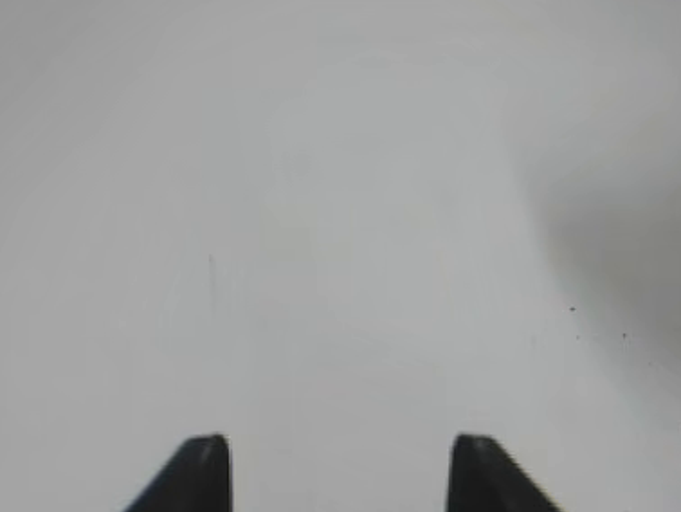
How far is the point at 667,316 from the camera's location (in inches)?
18.29

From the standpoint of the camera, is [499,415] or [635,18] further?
[635,18]

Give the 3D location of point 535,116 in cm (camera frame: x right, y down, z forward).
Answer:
(12.6, -9.0, 57.6)

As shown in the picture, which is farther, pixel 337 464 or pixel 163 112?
pixel 163 112

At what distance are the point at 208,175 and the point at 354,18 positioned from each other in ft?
0.643

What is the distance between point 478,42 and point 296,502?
1.239ft

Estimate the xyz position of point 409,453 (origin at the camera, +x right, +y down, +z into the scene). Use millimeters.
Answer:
(31, 90, 404)

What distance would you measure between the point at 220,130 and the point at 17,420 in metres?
0.228

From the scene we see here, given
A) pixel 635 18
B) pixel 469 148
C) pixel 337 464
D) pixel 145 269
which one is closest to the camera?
pixel 337 464

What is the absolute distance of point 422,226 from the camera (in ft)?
1.658

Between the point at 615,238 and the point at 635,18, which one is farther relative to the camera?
the point at 635,18

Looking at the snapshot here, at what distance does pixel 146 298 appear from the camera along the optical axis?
0.462 m

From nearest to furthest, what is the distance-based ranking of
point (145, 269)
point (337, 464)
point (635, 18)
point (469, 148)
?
point (337, 464)
point (145, 269)
point (469, 148)
point (635, 18)

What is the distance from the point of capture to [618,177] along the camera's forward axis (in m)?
0.538

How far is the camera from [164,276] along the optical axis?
0.473m

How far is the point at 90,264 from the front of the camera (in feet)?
1.566

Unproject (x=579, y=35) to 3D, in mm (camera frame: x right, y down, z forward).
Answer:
(170, -158, 642)

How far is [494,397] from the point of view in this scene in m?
0.426

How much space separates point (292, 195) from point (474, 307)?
12.8 cm

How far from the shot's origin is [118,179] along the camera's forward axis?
0.524 metres

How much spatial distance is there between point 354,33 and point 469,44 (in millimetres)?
82

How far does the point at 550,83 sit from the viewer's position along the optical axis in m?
0.601

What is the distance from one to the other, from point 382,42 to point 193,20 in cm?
13.8
